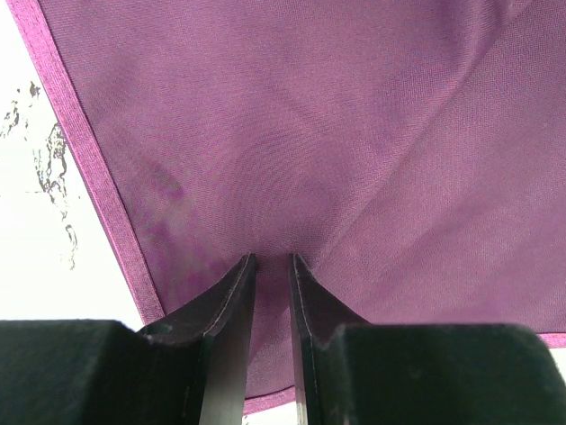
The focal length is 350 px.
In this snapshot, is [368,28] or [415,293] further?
[415,293]

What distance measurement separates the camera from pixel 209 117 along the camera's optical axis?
0.13 m

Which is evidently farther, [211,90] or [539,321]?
[539,321]

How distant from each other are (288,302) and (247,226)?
0.04 meters

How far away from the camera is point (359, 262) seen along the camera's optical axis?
0.507 feet

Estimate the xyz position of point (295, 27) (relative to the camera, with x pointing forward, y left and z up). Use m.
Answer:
(0.121, -0.004, 0.063)

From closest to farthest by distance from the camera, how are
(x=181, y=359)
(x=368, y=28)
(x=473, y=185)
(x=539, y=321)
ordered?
(x=181, y=359)
(x=368, y=28)
(x=473, y=185)
(x=539, y=321)

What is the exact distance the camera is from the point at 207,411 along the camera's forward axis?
6.4 centimetres

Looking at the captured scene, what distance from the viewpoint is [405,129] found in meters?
0.13

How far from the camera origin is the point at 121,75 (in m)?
0.12

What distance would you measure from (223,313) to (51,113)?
10.3cm

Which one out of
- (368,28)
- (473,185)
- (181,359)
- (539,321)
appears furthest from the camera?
(539,321)

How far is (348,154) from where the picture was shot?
13.4 cm

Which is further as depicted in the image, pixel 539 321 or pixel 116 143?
pixel 539 321

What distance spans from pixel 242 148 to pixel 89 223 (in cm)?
7.1

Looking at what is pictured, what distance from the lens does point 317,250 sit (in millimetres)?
149

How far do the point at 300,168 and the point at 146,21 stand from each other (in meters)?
0.07

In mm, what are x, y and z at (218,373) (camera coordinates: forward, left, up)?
(68, 13, -31)

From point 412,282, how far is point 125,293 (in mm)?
130

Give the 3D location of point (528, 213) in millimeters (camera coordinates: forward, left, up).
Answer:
(150, -107, -1)

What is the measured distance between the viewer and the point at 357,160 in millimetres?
135

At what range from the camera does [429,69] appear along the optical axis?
0.13m

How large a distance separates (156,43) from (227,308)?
3.66 inches
